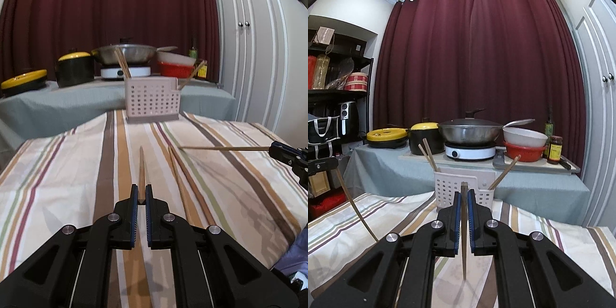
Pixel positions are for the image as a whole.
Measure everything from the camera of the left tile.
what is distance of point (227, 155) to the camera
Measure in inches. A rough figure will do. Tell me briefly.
Point (227, 155) has a depth from the camera of 13 inches.
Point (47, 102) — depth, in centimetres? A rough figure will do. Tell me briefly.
From where the picture was taken, point (47, 102) is about 46 centimetres away.
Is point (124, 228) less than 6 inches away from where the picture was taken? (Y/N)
Y
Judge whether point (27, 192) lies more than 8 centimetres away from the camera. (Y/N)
Y
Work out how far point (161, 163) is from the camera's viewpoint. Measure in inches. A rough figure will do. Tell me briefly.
The distance from the camera to point (161, 163) is 12 inches.
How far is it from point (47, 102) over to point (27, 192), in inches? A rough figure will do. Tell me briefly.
The segment joining point (47, 102) and point (27, 192) has a length of 18 inches.
